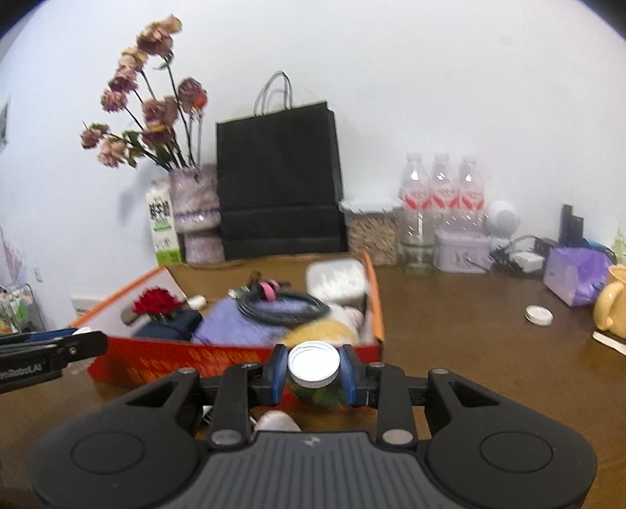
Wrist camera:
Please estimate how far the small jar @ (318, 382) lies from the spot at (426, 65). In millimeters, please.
681 millimeters
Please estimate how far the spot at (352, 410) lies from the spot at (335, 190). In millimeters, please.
405 millimeters
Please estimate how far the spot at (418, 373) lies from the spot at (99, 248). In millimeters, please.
1103 millimeters
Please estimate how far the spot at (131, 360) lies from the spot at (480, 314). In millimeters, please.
417 millimeters
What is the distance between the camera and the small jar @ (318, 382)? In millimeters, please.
121 millimeters
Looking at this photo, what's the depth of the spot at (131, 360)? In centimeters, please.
23.0 centimeters
